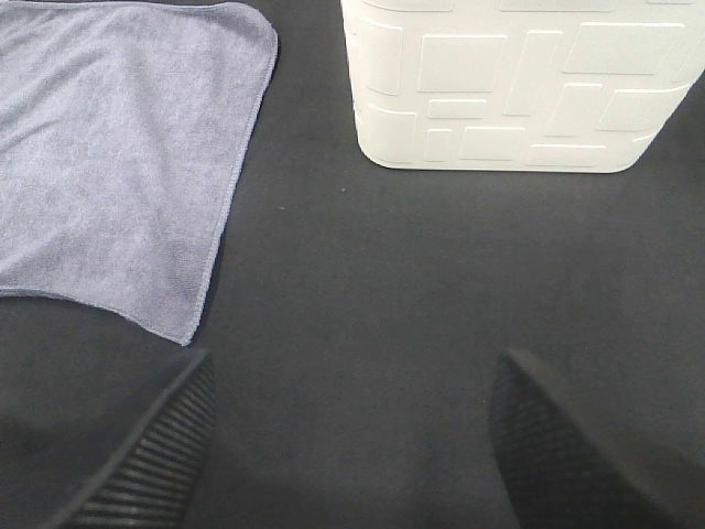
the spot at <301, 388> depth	13.1 in.
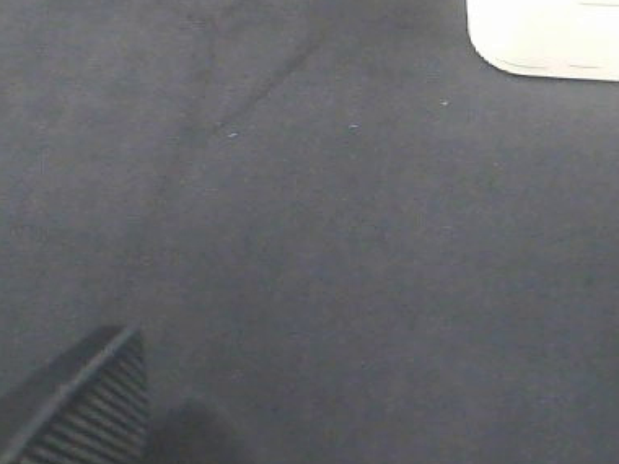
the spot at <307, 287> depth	14.4 in.
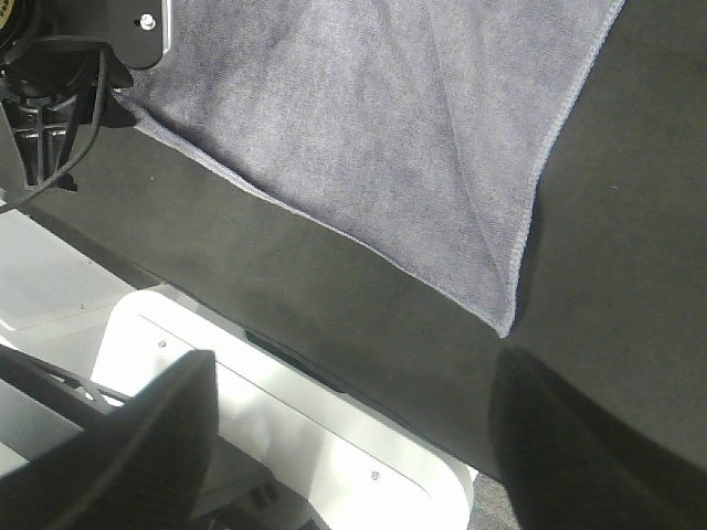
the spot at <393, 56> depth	13.7 in.
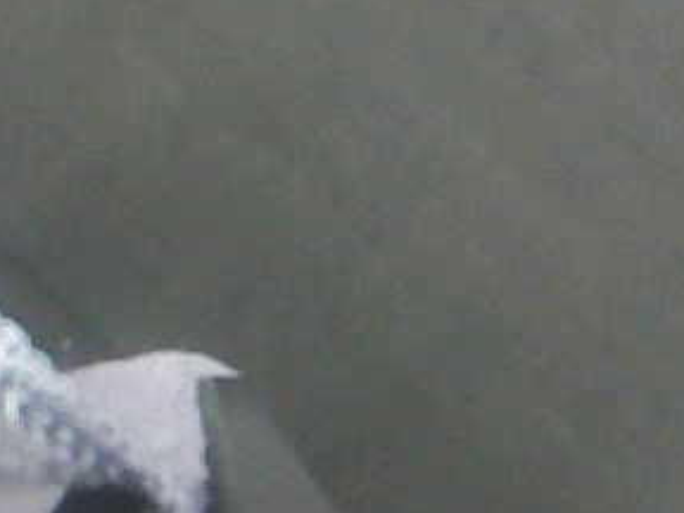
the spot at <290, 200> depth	21.1 in.
